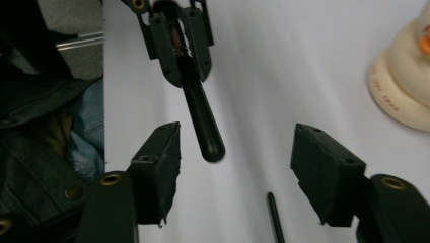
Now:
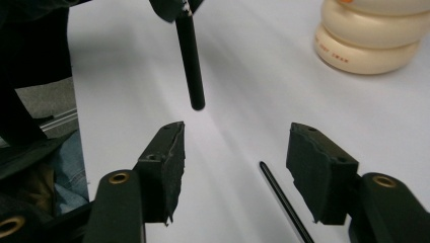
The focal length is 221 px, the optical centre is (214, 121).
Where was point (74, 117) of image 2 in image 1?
[97, 42]
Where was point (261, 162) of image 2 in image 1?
[269, 193]
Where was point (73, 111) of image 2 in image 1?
[97, 35]
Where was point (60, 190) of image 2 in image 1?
[75, 138]
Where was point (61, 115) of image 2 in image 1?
[85, 37]
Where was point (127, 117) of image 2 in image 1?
[150, 99]
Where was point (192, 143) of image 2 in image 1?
hidden
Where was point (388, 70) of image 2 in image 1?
out of view
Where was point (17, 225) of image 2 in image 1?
on the gripper
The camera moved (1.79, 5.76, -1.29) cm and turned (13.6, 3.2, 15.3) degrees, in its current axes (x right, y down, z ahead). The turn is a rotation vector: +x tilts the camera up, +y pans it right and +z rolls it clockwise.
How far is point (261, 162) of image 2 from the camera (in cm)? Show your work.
In image 1: (269, 193)
Lens distortion: small
Corrected for the turn = (269, 193) rotated by (-13.6, -3.2, -15.3) degrees = (287, 237)
Disparity in y = 237 - 162 = 75 px
Pixels from centre = 237 - 121 = 116 px
Depth = (focal length * move down - pixels from centre * move ahead) / disparity = (221 * 5.76 - 116 * (-1.29)) / 75 = (1272.96 - (-149.64)) / 75 = 1422.6 / 75 = 19.0 cm
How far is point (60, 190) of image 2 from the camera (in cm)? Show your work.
In image 1: (75, 138)
Lens distortion: small
Corrected for the turn = (75, 138) rotated by (-13.6, -3.2, -15.3) degrees = (64, 237)
Disparity in y = 237 - 190 = 47 px
Pixels from centre = 237 - 121 = 116 px
Depth = (focal length * move down - pixels from centre * move ahead) / disparity = (221 * 5.76 - 116 * (-1.29)) / 47 = (1272.96 - (-149.64)) / 47 = 1422.6 / 47 = 30.3 cm
